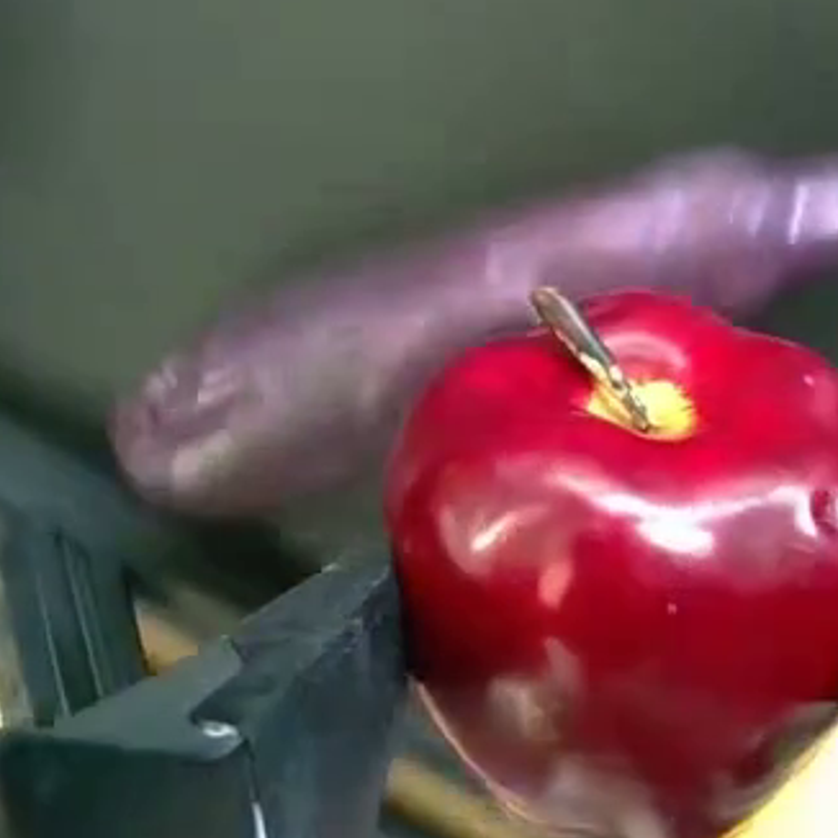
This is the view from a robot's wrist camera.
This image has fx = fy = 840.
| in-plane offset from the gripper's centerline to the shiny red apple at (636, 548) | Right by 0.0 cm, then up by 1.6 cm. |
